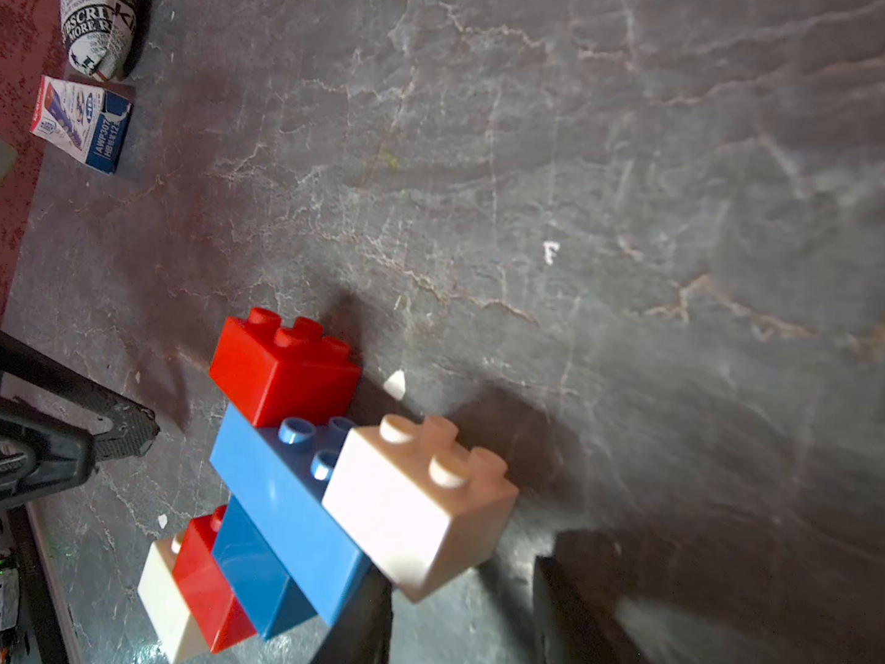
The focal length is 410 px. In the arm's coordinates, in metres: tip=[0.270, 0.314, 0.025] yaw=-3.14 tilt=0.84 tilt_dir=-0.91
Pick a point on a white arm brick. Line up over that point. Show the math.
White arm brick: at (416, 502)
Where the gripper would land: (488, 572)
Gap right in the picture ≈ 0.002 m
Gap up in the picture ≈ 0.021 m
Picture right, in the arm's axes = (cos(yaw), sin(yaw)) = (cos(-3.14), sin(-3.14)) = (-1.000, -0.002)
Picture up, in the arm's axes = (-sin(yaw), cos(yaw)) = (0.002, -1.000)
Move = gap right × picture right + gap up × picture up = 0.002 × (-1.000, -0.002) + 0.021 × (0.002, -1.000) = (-0.002, -0.021) m
Target = tip + move = (0.270, 0.314) + (-0.002, -0.021) = (0.268, 0.293) m
Distance to move = √((-0.002)² + (-0.021)²) = 0.021 m
Already lined up (within 0.02 m)? 0.021 ≥ 0.02, so no
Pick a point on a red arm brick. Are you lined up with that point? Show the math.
Red arm brick: at (283, 374)
Where the gripper would land: (488, 572)
Gap right in the picture ≈ -0.047 m
Gap up in the picture ≈ 0.047 m
Picture right, in the arm's axes = (cos(yaw), sin(yaw)) = (cos(-3.14), sin(-3.14)) = (-1.000, -0.002)
Picture up, in the arm's axes = (-sin(yaw), cos(yaw)) = (0.002, -1.000)
Move = gap right × picture right + gap up × picture up = -0.047 × (-1.000, -0.002) + 0.047 × (0.002, -1.000) = (0.047, -0.047) m
Target = tip + move = (0.270, 0.314) + (0.047, -0.047) = (0.317, 0.267) m
Distance to move = √(0.047² + (-0.047)²) = 0.066 m
Lined up (within 0.02 m)? 0.066 ≥ 0.02, so no
